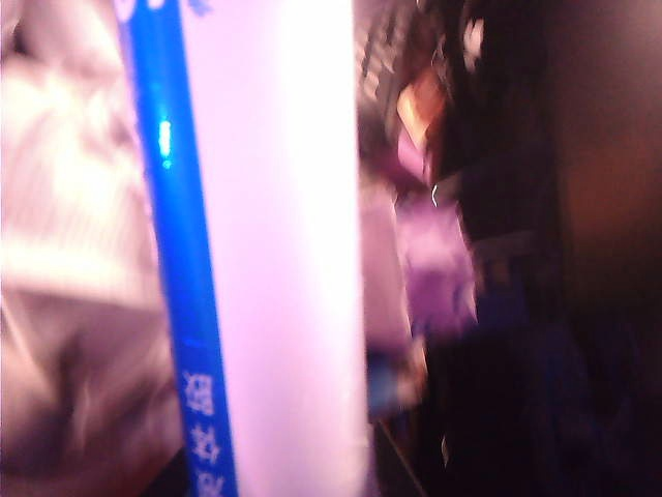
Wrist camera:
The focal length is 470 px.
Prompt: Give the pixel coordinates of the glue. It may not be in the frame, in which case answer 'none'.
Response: column 275, row 250

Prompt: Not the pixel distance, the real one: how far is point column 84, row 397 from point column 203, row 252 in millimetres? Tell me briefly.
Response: The distance of point column 84, row 397 from point column 203, row 252 is about 121 millimetres.

